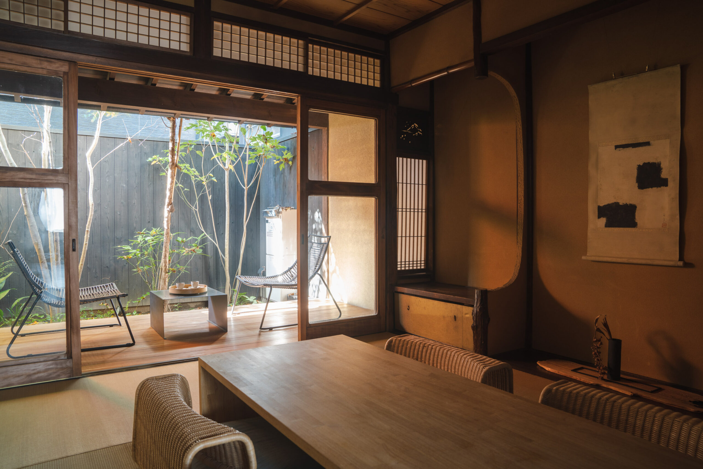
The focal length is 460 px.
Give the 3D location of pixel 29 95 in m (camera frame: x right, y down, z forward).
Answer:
(-2.11, -0.91, 3.03)

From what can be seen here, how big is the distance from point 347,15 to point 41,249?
3042 millimetres

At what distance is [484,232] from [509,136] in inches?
34.9

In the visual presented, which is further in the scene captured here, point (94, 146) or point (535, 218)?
point (94, 146)

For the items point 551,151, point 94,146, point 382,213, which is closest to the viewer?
point 551,151

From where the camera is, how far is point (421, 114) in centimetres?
481

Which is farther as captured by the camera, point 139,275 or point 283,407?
point 139,275

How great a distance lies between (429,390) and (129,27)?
3.25 meters

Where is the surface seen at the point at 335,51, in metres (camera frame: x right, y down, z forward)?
(-0.15, -1.70, 4.29)

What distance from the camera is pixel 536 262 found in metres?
3.94

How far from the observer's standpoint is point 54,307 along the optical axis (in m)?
3.17

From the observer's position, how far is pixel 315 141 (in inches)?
168

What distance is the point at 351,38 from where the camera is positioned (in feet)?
14.4

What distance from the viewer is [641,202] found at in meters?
3.19

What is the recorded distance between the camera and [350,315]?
4.50 meters

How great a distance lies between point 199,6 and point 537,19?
2.46 meters

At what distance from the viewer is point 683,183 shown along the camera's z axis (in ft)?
9.81

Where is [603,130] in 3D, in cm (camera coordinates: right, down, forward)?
(186, -77, 341)

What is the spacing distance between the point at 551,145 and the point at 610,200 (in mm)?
696

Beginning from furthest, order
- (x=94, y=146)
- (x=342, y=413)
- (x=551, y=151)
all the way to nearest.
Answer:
(x=94, y=146)
(x=551, y=151)
(x=342, y=413)

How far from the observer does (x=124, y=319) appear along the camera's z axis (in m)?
4.42

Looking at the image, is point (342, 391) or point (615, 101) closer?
point (342, 391)

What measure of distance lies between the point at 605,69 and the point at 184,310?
527cm
